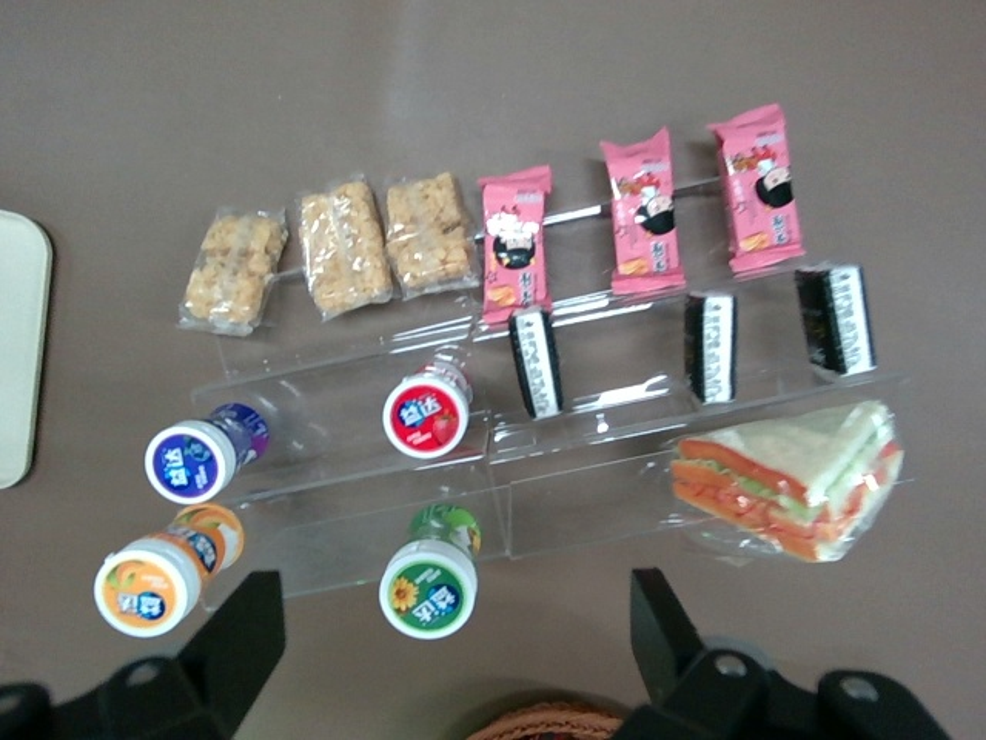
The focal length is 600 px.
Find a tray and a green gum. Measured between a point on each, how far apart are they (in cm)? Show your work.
Tray: pixel (17, 355), depth ~ 56.0 cm
Green gum: pixel (429, 583), depth ~ 33.8 cm
Gap in the image plane ~ 44.1 cm
Depth gap = 56.0 - 33.8 = 22.2 cm
Distance = sqrt(gap in the image plane**2 + depth gap**2) = sqrt(44.1**2 + 22.2**2) = 49.4 cm
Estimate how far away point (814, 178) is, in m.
0.52
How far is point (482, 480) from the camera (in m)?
0.57
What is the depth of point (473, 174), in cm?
52.8
